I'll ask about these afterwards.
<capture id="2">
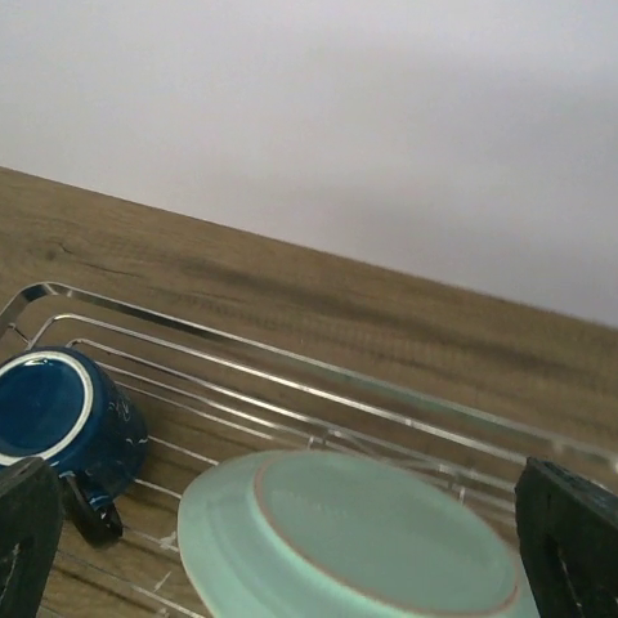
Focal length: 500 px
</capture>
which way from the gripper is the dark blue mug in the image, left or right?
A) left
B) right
A) left
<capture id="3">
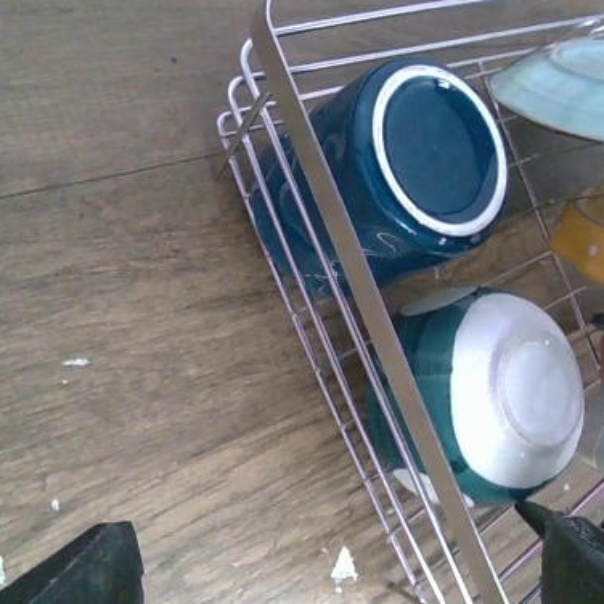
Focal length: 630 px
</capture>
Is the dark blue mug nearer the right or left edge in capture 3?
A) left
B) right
B) right
